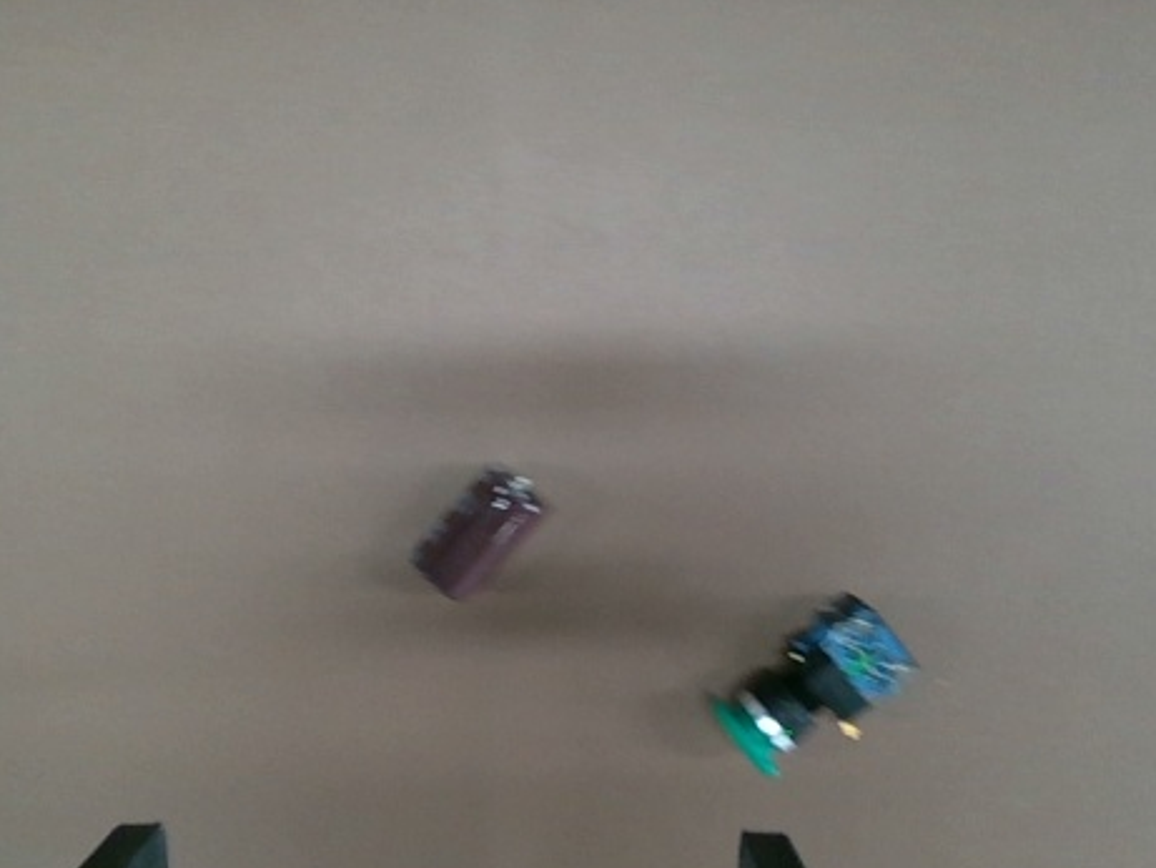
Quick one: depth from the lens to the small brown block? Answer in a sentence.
From the viewpoint of this photo, the small brown block is 38.5 cm away.

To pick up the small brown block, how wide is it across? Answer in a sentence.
Side to side, the width of the small brown block is about 3.0 cm.

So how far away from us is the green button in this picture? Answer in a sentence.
The distance from the camera to the green button is 39.3 cm.

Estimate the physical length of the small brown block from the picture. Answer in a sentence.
The real-world length of the small brown block comes to approximately 5.7 cm.

